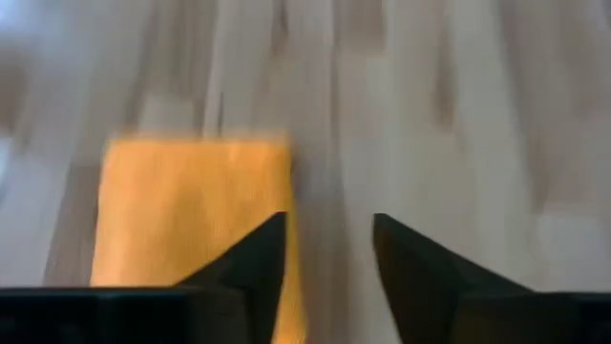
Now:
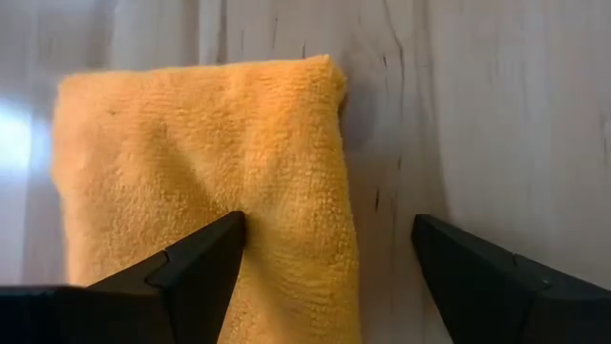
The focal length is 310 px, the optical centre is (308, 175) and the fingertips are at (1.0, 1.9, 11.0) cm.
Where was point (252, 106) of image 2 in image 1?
[242, 168]
